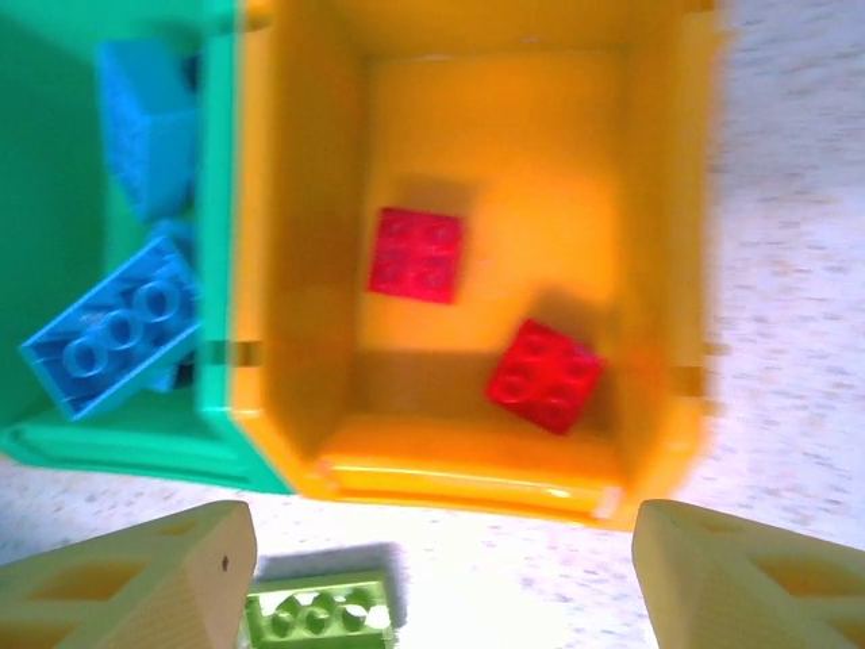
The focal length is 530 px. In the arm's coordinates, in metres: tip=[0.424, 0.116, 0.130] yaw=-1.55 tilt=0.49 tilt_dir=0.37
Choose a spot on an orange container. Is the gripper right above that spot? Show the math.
Orange container: pixel (460, 473)
Where the gripper would land: (491, 423)
Gap right in the picture ≈ -0.008 m
Gap up in the picture ≈ -0.011 m
Picture right, in the arm's axes = (cos(yaw), sin(yaw)) = (cos(-1.55), sin(-1.55)) = (0.021, -1.000)
Picture up, in the arm's axes = (-sin(yaw), cos(yaw)) = (1.000, 0.021)
Move = gap right · picture right + gap up · picture up = -0.008 · (0.021, -1.000) + (-0.011) · (1.000, 0.021) = (-0.011, 0.008) m
Goal = tip + move = (0.424, 0.116) + (-0.011, 0.008) = (0.413, 0.124) m
Distance to move = √((-0.011)² + 0.008²) = 0.014 m
Lined up (within 0.02 m)? 0.014 < 0.02, so yes
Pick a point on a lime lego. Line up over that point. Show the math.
Lime lego: pixel (318, 617)
Where the gripper would land: (491, 423)
Gap right in the picture ≈ -0.075 m
Gap up in the picture ≈ -0.084 m
Picture right, in the arm's axes = (cos(yaw), sin(yaw)) = (cos(-1.55), sin(-1.55)) = (0.021, -1.000)
Picture up, in the arm's axes = (-sin(yaw), cos(yaw)) = (1.000, 0.021)
Move = gap right · picture right + gap up · picture up = -0.075 · (0.021, -1.000) + (-0.084) · (1.000, 0.021) = (-0.086, 0.073) m
Goal = tip + move = (0.424, 0.116) + (-0.086, 0.073) = (0.338, 0.189) m
Distance to move = √((-0.086)² + 0.073²) = 0.113 m
Lined up already (within 0.02 m)? 0.113 ≥ 0.02, so no
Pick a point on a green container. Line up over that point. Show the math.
Green container: pixel (53, 164)
Where the gripper would land: (491, 423)
Gap right in the picture ≈ -0.171 m
Gap up in the picture ≈ 0.103 m
Picture right, in the arm's axes = (cos(yaw), sin(yaw)) = (cos(-1.55), sin(-1.55)) = (0.021, -1.000)
Picture up, in the arm's axes = (-sin(yaw), cos(yaw)) = (1.000, 0.021)
Move = gap right · picture right + gap up · picture up = -0.171 · (0.021, -1.000) + 0.103 · (1.000, 0.021) = (0.099, 0.173) m
Goal = tip + move = (0.424, 0.116) + (0.099, 0.173) = (0.523, 0.289) m
Distance to move = √(0.099² + 0.173²) = 0.199 m
Lined up already (within 0.02 m)? 0.199 ≥ 0.02, so no
